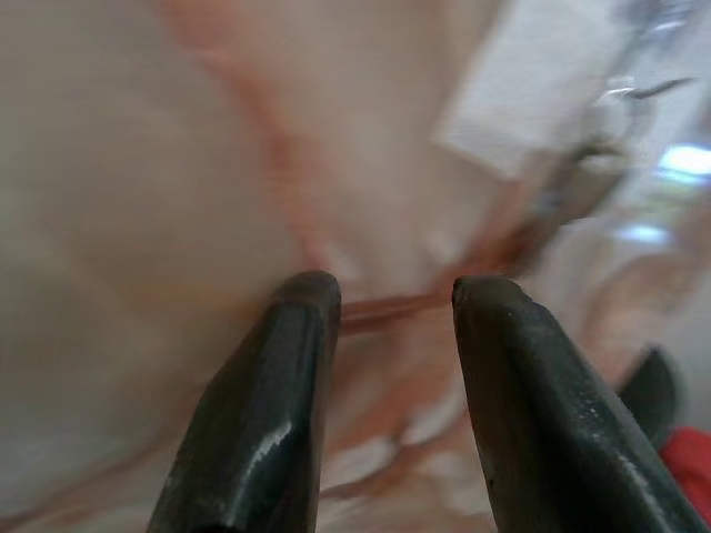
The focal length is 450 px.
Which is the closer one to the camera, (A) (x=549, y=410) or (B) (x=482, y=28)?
(A) (x=549, y=410)

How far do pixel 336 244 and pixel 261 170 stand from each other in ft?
0.08

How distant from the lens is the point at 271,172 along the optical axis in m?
0.09

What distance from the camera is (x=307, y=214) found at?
0.10m

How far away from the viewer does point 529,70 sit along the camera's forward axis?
95 mm

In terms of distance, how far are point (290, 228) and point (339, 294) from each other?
0.02 m

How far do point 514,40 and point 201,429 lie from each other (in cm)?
9.1

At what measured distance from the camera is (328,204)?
0.322ft

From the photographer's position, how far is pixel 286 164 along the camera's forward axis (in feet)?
0.29

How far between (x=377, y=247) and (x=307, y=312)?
38 millimetres

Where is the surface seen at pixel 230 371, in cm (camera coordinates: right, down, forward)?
(-1.7, 1.5, 6.3)

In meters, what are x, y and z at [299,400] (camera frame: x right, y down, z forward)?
(-0.007, 0.019, 0.060)

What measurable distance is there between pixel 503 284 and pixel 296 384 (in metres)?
0.05

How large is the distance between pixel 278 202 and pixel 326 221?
0.01 m

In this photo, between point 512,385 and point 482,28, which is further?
point 482,28

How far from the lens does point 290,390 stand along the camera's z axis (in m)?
0.06

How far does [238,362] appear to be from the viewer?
0.06 metres

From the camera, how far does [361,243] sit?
10.4cm

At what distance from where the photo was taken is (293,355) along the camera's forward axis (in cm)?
6.5

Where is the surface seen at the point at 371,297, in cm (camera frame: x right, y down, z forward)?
(0.6, 0.9, 11.0)
